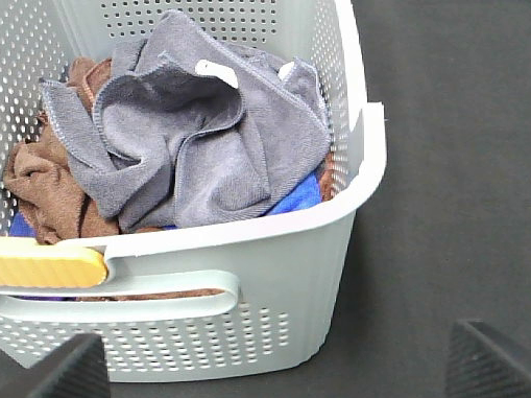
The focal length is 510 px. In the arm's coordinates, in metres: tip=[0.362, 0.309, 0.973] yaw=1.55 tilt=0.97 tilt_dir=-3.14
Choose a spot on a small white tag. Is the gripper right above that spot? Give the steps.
Small white tag: pixel (215, 72)
Going straight down, the gripper lands: below the image
Error right in the image ≈ -0.042 m
Error up in the image ≈ 0.261 m
Image right, in the arm's axes = (cos(yaw), sin(yaw)) = (cos(1.55), sin(1.55)) = (0.021, 1.000)
Image up, in the arm's axes = (-sin(yaw), cos(yaw)) = (-1.000, 0.021)
Move = error right * image right + error up * image up = -0.042 * (0.021, 1.000) + 0.261 * (-1.000, 0.021) = (-0.262, -0.037) m
Goal = tip + move = (0.362, 0.309) + (-0.262, -0.037) = (0.100, 0.272) m
Distance to move = sqrt((-0.262)^2 + (-0.037)^2) = 0.265 m
Lined up (within 0.02 m)? 0.265 >= 0.02, so no
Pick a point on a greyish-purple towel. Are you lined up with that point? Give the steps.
Greyish-purple towel: pixel (195, 132)
Going straight down, the gripper lands: below the image
Error right in the image ≈ -0.065 m
Error up in the image ≈ 0.263 m
Image right, in the arm's axes = (cos(yaw), sin(yaw)) = (cos(1.55), sin(1.55)) = (0.021, 1.000)
Image up, in the arm's axes = (-sin(yaw), cos(yaw)) = (-1.000, 0.021)
Move = error right * image right + error up * image up = -0.065 * (0.021, 1.000) + 0.263 * (-1.000, 0.021) = (-0.264, -0.059) m
Goal = tip + move = (0.362, 0.309) + (-0.264, -0.059) = (0.098, 0.250) m
Distance to move = sqrt((-0.264)^2 + (-0.059)^2) = 0.271 m
Lined up (within 0.02 m)? 0.271 >= 0.02, so no
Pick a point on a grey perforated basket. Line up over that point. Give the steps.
Grey perforated basket: pixel (285, 271)
Going straight down, the gripper lands: below the image
Error right in the image ≈ 0.005 m
Error up in the image ≈ 0.079 m
Image right, in the arm's axes = (cos(yaw), sin(yaw)) = (cos(1.55), sin(1.55)) = (0.021, 1.000)
Image up, in the arm's axes = (-sin(yaw), cos(yaw)) = (-1.000, 0.021)
Move = error right * image right + error up * image up = 0.005 * (0.021, 1.000) + 0.079 * (-1.000, 0.021) = (-0.079, 0.007) m
Goal = tip + move = (0.362, 0.309) + (-0.079, 0.007) = (0.283, 0.316) m
Distance to move = sqrt((-0.079)^2 + 0.007^2) = 0.079 m
Lined up already (within 0.02 m)? 0.079 >= 0.02, so no
